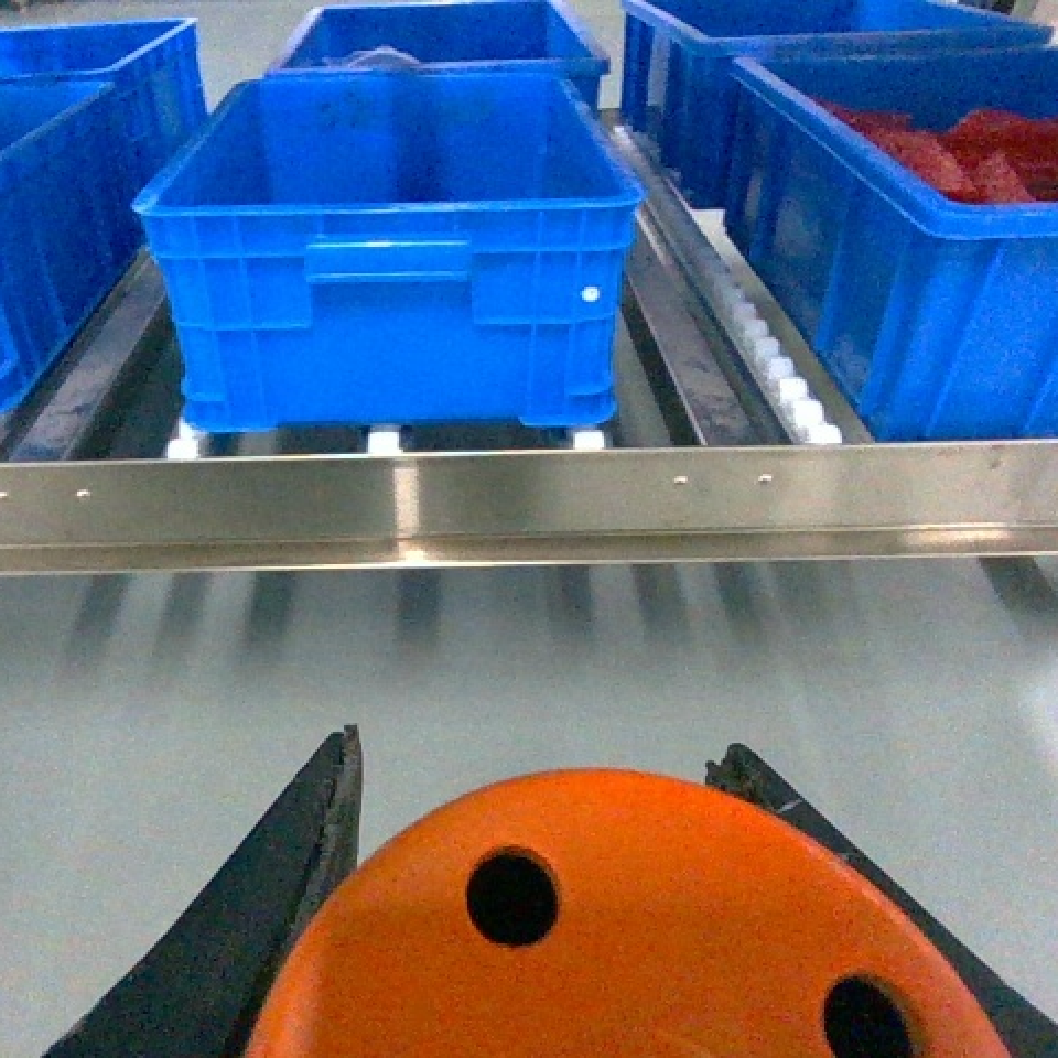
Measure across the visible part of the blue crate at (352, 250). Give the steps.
Actual size ~ 30.1 cm
Endpoints: (156, 255), (627, 245)
Size in pixels = sqrt((627 - 156)**2 + (255 - 245)**2) = 471 px
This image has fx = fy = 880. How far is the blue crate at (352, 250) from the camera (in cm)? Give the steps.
Depth = focal length * actual size / size in pixels = 880 * 30.1 / 471 = 56.2 cm
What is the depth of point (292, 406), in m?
0.64
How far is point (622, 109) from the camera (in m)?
1.28
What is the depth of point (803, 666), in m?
0.90
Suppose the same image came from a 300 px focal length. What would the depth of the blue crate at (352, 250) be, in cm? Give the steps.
Depth = focal length * actual size / size in pixels = 300 * 30.1 / 471 = 19.2 cm
